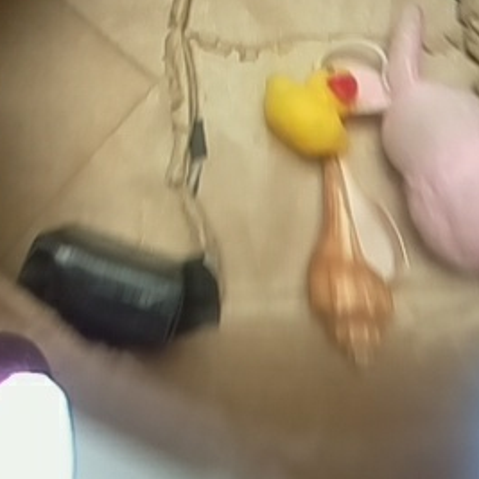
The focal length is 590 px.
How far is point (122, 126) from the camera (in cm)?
21.3
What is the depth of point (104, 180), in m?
0.211
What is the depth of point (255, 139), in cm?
21.5
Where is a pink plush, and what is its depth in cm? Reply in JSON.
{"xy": [474, 187], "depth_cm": 17.8}
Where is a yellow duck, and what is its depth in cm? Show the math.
Location: (307, 112)
Endpoints: (264, 113), (347, 113)
Apparent size = 347 − 264 = 83 px
Actual size ≈ 2.7 cm
Distance from the camera = focal length × actual size ÷ apparent size = 590 × 2.7 ÷ 83 = 19.2 cm
